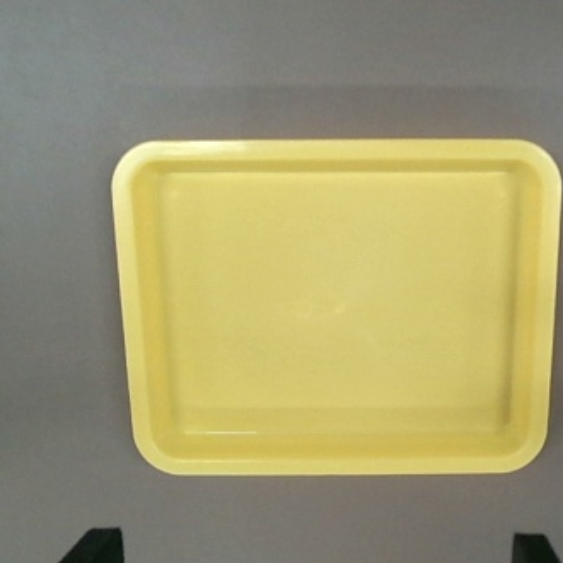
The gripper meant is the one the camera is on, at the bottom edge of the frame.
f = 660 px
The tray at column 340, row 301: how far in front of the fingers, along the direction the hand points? Estimated 0.376 m.
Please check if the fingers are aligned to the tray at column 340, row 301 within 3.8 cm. Yes.
